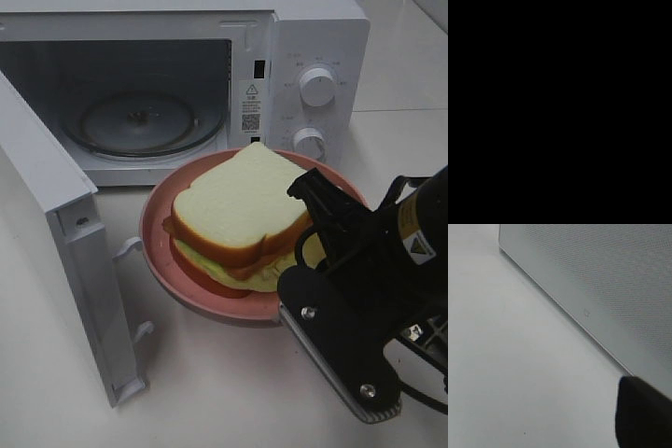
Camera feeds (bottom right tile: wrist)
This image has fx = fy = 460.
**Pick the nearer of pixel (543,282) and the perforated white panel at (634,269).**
the perforated white panel at (634,269)

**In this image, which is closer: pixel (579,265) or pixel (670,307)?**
pixel (670,307)

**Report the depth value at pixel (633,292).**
~12.1 inches

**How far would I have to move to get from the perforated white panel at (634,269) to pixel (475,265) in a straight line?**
~6.1 inches

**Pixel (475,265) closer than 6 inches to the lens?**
no

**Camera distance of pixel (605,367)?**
~13.2 inches

